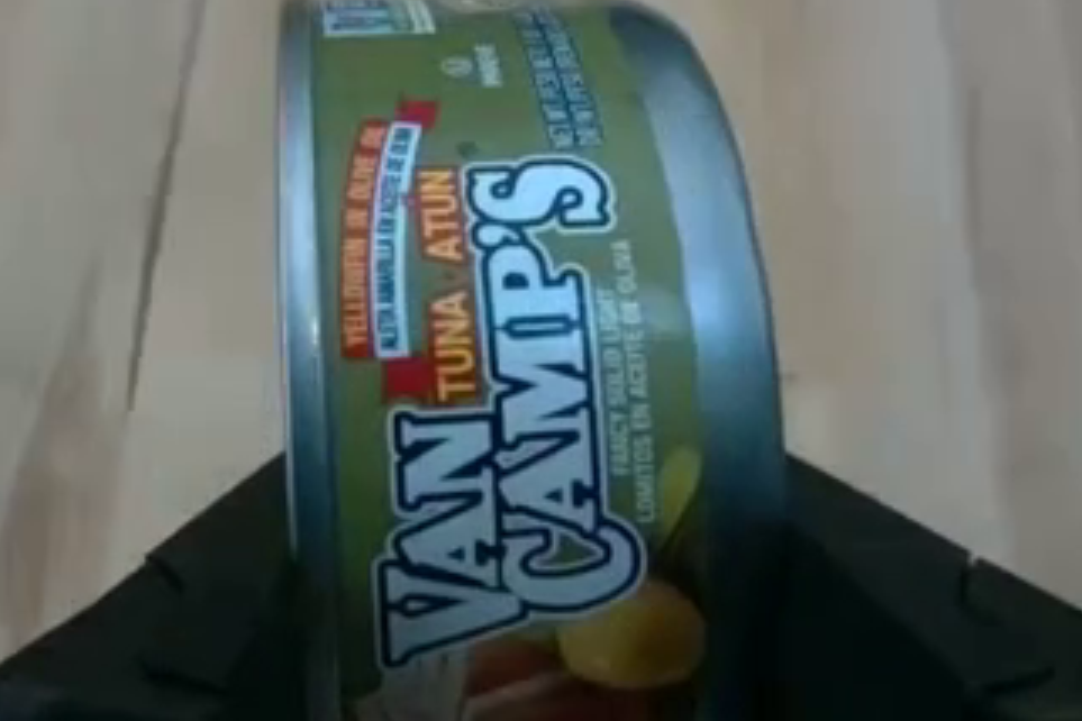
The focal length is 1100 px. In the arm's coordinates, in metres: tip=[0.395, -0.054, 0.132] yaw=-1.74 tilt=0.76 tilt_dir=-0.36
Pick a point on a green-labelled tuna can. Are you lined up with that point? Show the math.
Green-labelled tuna can: at (520, 385)
Going straight down, the gripper lands at: (532, 463)
Offset right in the picture ≈ -0.009 m
Offset up in the picture ≈ -0.002 m
Picture right, in the arm's axes = (cos(yaw), sin(yaw)) = (cos(-1.74), sin(-1.74)) = (-0.168, -0.986)
Picture up, in the arm's axes = (-sin(yaw), cos(yaw)) = (0.986, -0.168)
Move = offset right × picture right + offset up × picture up = -0.009 × (-0.168, -0.986) + (-0.002) × (0.986, -0.168) = (0.000, 0.009) m
New position = tip + move = (0.395, -0.054) + (0.000, 0.009) = (0.395, -0.045) m
Distance to move = √(0.000² + 0.009²) = 0.009 m
Lined up (within 0.02 m)? 0.009 < 0.02, so yes
